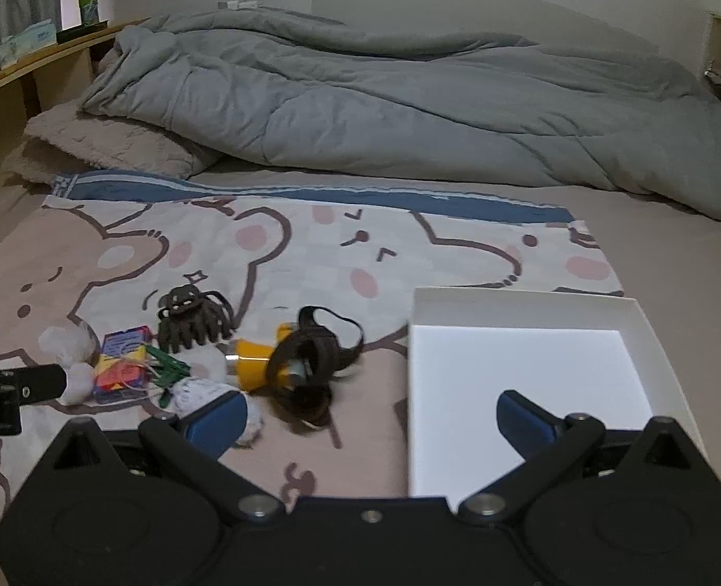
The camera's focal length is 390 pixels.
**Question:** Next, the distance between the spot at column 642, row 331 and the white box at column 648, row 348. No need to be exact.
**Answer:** The straight-line distance between the spot at column 642, row 331 and the white box at column 648, row 348 is 2 cm.

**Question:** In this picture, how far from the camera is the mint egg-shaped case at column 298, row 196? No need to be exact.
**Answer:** I don't see the mint egg-shaped case anywhere in the frame.

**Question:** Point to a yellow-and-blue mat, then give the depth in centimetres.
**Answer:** This photo doesn't show any yellow-and-blue mat.

